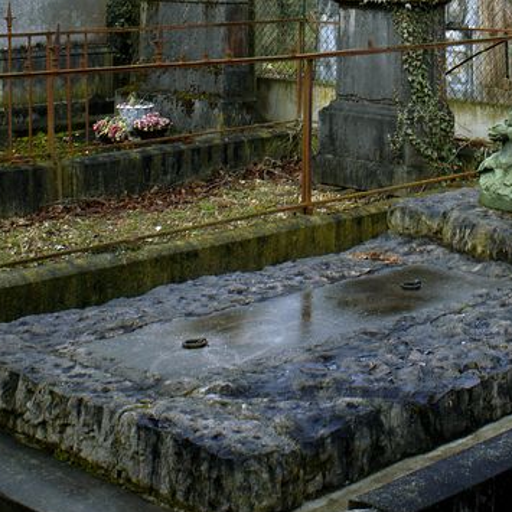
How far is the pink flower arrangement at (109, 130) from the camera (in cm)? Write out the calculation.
Edge pixels: (92, 129), (130, 129)
Physical span ≈ 35.5 cm
Span in the image = 130 − 92 = 38 px
Focal length ≈ 1280 px
Depth = focal length × physical span ÷ span in the image = 1280 × 35.5 ÷ 38 = 1195.8 cm
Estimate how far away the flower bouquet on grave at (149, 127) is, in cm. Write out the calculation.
Edge pixels: (131, 128), (172, 123)
Physical span ≈ 38.5 cm
Span in the image = √((172 − 131)² + (128 − 123)²) = 41 px
Depth = focal length × physical span ÷ span in the image = 1280 × 38.5 ÷ 41 = 1202.0 cm
